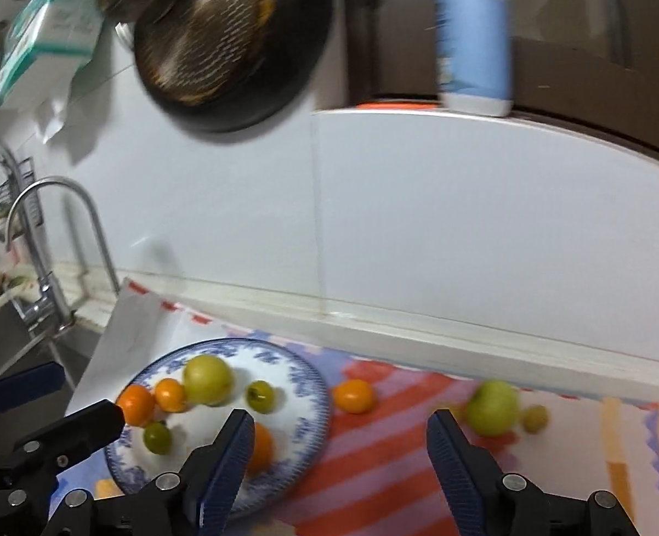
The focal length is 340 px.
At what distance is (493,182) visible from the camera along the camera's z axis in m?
0.239

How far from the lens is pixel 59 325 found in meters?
0.469

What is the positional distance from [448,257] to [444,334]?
7.8 centimetres

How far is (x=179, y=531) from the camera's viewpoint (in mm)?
53

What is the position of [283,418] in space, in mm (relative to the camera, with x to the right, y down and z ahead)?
(-42, 131, 274)

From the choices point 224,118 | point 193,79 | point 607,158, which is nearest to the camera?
point 607,158

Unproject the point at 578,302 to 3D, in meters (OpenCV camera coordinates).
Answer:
(0.222, 0.021, 0.242)

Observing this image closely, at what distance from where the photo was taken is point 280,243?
0.342m

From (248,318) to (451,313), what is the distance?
0.226m

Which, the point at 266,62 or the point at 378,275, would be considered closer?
the point at 266,62

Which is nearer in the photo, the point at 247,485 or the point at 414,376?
the point at 247,485

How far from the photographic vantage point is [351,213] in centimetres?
30.0

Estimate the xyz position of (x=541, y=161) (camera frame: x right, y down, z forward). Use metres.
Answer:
(0.161, -0.090, 0.216)

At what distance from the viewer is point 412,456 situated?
235 mm

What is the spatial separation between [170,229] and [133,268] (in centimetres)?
13.3

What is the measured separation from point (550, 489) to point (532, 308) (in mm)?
160

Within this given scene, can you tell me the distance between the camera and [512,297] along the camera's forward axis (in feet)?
0.885

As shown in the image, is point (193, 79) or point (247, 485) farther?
point (193, 79)

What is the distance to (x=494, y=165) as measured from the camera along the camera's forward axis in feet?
0.767

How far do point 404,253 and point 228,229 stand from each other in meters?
0.190

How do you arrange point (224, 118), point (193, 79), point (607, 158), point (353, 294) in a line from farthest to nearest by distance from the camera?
point (353, 294) > point (224, 118) > point (193, 79) > point (607, 158)

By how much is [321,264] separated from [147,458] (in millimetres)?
247

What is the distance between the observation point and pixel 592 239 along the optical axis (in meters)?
0.218
